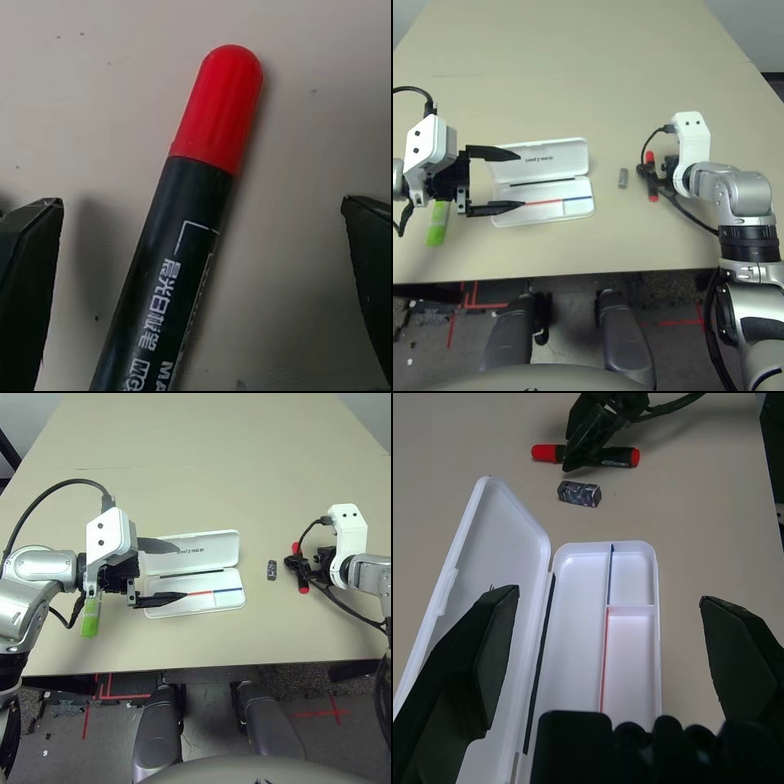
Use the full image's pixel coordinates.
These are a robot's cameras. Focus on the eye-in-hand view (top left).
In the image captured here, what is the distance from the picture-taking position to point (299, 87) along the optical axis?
0.134 m

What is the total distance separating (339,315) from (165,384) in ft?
0.152

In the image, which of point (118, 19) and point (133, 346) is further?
point (118, 19)

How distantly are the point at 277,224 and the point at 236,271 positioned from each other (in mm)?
16

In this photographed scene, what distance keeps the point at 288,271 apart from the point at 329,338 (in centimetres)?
1.9

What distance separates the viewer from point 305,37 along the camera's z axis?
13.7 centimetres

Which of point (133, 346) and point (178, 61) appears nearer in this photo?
point (133, 346)

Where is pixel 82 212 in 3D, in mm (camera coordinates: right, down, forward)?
(-32, 5, 134)

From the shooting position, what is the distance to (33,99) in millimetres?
141

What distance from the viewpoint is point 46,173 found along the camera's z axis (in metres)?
0.136

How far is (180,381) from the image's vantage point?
123mm

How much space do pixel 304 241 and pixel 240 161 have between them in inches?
1.04

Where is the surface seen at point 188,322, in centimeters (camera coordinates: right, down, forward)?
(-0.2, 3.0, 11.6)

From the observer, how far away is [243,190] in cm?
13.1

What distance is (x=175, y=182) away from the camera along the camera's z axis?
11.8 cm

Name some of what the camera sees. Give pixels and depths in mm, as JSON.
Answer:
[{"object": "black marker", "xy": [177, 251], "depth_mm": 114}]

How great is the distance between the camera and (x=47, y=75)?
0.467ft
